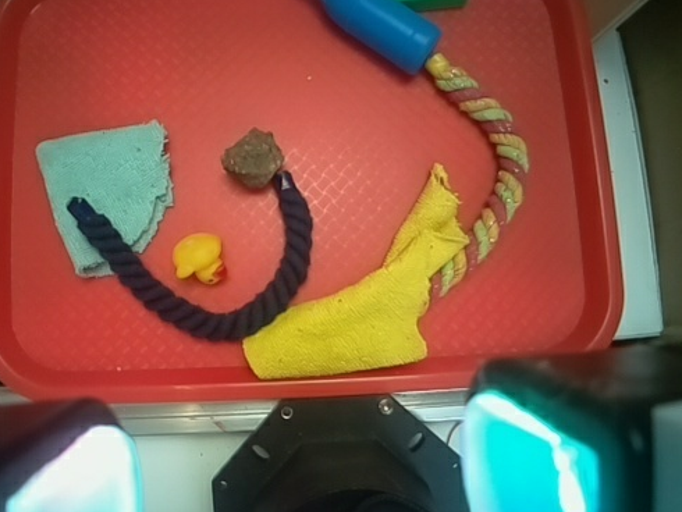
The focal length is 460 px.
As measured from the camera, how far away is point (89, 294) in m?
0.282

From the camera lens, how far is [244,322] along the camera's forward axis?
10.95 inches

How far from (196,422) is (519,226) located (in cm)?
24.9

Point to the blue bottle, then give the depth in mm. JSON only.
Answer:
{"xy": [361, 11], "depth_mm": 298}

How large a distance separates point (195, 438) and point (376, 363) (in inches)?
4.99

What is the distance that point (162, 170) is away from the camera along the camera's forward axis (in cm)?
28.8

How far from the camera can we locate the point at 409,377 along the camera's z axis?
282mm

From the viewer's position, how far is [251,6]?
0.314 m

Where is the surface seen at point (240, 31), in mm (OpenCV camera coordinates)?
(-69, -156, 311)

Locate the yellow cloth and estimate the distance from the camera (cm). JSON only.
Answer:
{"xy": [361, 308], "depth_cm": 27.8}

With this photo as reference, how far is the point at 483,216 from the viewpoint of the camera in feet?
1.013

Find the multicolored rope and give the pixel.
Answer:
[511, 167]

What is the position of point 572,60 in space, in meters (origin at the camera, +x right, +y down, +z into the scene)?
(0.162, -0.136, 0.322)

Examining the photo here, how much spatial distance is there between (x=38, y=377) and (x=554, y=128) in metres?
0.380

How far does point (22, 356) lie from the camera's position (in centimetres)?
27.1

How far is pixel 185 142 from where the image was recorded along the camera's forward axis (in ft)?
0.981

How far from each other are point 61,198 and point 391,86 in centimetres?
23.3

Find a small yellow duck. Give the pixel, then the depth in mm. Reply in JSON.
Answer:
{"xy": [198, 260], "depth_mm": 281}

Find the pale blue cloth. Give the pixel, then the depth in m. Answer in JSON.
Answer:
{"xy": [110, 176], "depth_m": 0.285}

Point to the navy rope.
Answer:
(212,327)
